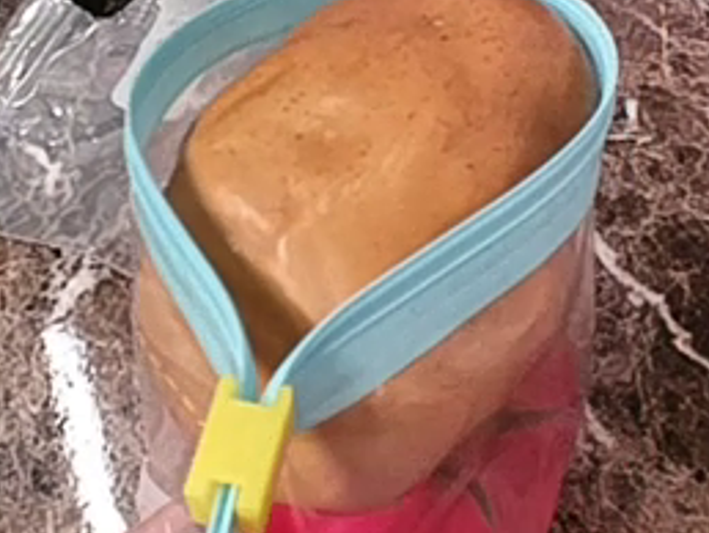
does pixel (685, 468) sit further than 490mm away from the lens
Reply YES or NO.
NO
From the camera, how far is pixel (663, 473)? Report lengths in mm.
Maybe 226mm.
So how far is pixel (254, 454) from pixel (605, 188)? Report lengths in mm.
Just about 186mm.
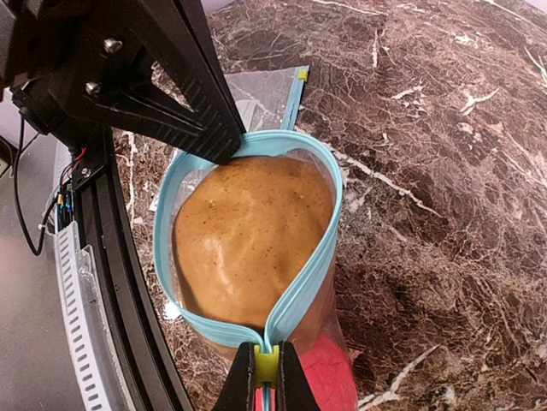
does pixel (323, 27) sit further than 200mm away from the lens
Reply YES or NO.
YES
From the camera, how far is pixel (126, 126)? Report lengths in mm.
Maybe 108mm.
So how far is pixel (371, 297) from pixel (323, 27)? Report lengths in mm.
Just about 348mm.
